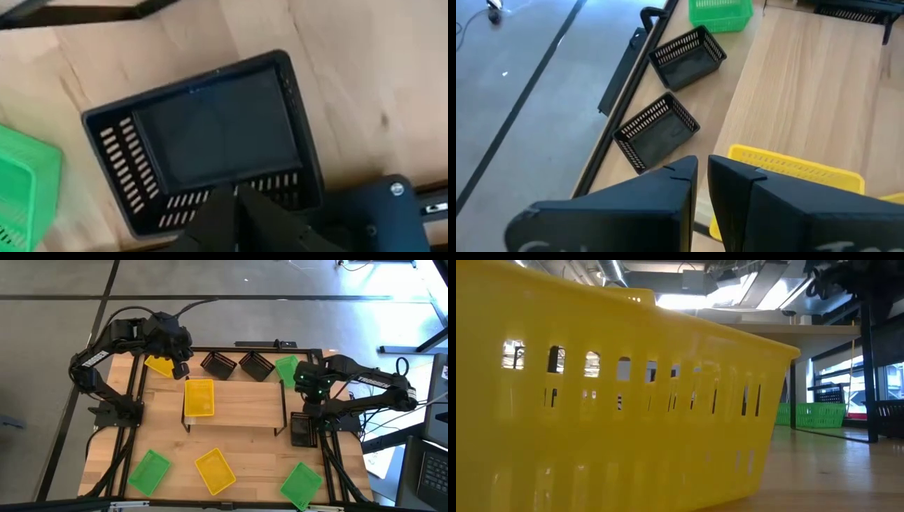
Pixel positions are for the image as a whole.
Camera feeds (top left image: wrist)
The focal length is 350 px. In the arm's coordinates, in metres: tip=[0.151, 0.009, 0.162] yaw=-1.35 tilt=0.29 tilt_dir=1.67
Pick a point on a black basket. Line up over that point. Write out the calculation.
Black basket: at (204, 143)
Where the gripper would land: (284, 96)
Offset right in the image: about -0.063 m
Offset up in the image: about -0.045 m
Image right, in the arm's axes = (cos(yaw), sin(yaw)) = (cos(-1.35), sin(-1.35)) = (0.219, -0.976)
Image up, in the arm's axes = (-sin(yaw), cos(yaw)) = (0.976, 0.219)
Move = offset right * image right + offset up * image up = -0.063 * (0.219, -0.976) + (-0.045) * (0.976, 0.219) = (-0.058, 0.052) m
Goal = tip + move = (0.151, 0.009) + (-0.058, 0.052) = (0.093, 0.061) m
Length of the move = sqrt((-0.058)^2 + 0.052^2) = 0.078 m
Lined up before the move (within 0.02 m)? 0.078 >= 0.02, so no
